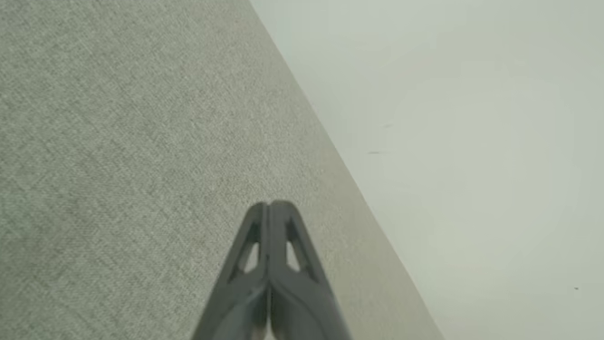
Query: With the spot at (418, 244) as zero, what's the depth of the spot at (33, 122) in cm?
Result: -54.7 centimetres
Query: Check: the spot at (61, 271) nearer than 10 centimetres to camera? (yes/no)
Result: no
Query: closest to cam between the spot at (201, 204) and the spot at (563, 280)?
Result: the spot at (201, 204)
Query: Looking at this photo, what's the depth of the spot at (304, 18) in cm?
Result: 57.1 centimetres
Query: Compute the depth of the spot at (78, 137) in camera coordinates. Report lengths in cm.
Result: 18.7 centimetres
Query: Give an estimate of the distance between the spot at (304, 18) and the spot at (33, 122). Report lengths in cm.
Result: 45.1 centimetres
